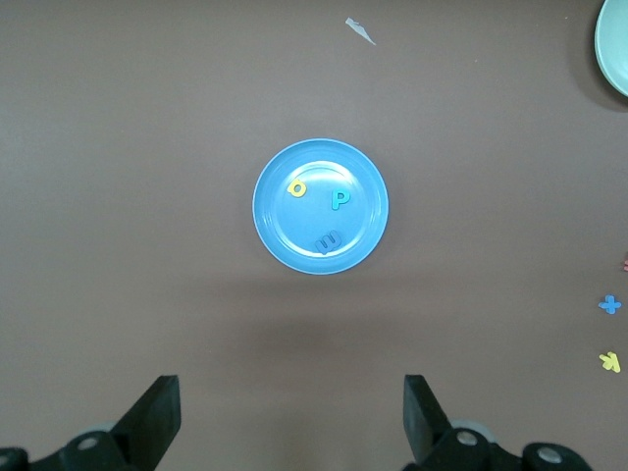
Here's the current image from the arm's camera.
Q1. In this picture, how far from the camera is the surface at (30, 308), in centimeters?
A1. 60.0 centimetres

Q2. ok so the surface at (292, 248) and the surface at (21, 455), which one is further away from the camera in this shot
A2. the surface at (292, 248)

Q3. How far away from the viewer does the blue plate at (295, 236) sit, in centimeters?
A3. 57.3 centimetres

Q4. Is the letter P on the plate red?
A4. No, it's teal.

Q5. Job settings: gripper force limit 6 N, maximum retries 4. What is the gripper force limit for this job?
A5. 6 N

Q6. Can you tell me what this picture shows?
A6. A round dish with a few small letter-shaped pieces on it sits on a plain surface, with more small colourful pieces and part of another dish at the right edge and dark gripper fingers at the bottom.

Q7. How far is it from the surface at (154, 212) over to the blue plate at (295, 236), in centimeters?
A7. 22.0 centimetres

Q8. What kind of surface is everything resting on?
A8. Everything rests on a plain, smooth grey-brown surface.

